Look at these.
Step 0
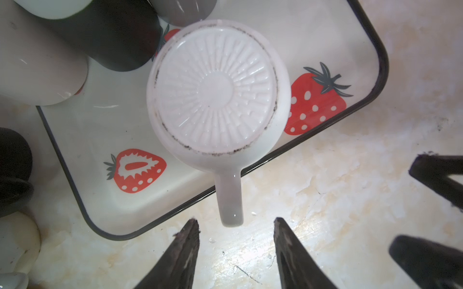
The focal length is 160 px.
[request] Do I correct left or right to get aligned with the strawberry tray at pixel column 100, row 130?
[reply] Left
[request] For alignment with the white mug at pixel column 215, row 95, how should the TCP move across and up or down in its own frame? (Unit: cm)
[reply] 1.0 cm to the left and 6.6 cm up
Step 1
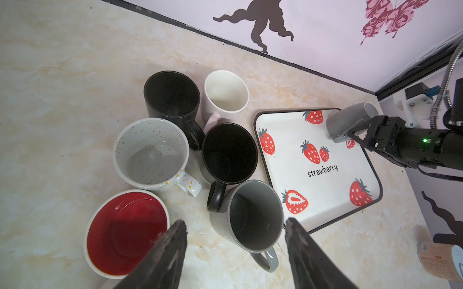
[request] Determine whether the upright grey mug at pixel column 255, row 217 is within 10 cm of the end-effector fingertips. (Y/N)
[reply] N
